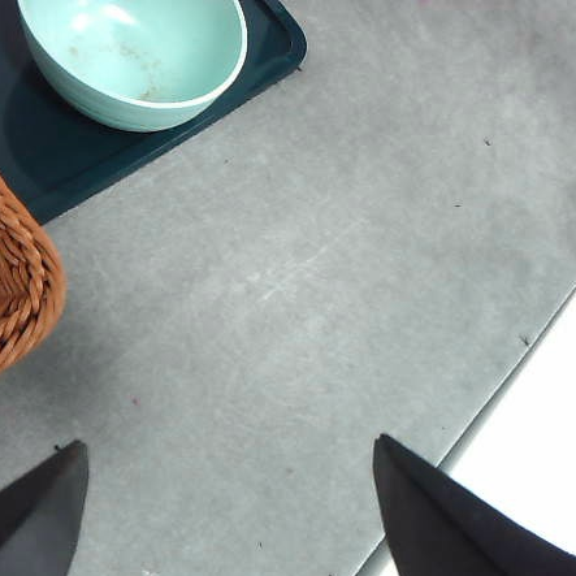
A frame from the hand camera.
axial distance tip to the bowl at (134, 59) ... 287 millimetres.
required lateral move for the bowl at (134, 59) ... Left.
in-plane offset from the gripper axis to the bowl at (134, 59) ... 61 millimetres to the left, 89 millimetres up.
